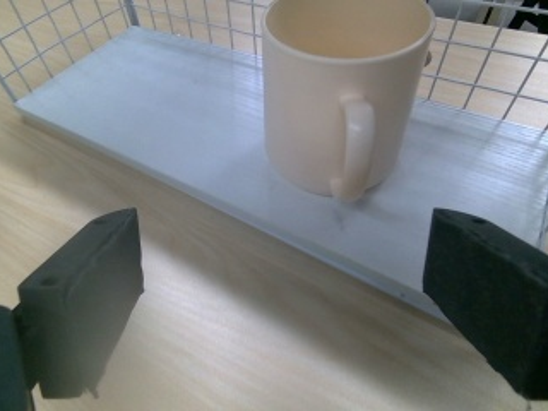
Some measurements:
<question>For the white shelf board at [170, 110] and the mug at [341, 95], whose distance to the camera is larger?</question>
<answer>It would be the white shelf board.</answer>
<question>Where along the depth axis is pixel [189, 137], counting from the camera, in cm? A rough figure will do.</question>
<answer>Maybe 27 centimetres.</answer>
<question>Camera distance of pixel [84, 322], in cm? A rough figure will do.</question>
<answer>About 7 centimetres.</answer>
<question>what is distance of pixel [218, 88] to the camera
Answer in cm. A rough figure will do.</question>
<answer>Close to 30 centimetres.</answer>
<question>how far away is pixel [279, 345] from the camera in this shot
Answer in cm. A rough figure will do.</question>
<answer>19 centimetres from the camera.</answer>
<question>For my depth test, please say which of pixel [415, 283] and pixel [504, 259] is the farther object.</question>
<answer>Looks like pixel [415, 283].</answer>
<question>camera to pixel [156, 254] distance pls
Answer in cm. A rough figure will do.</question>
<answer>Depth: 23 centimetres.</answer>
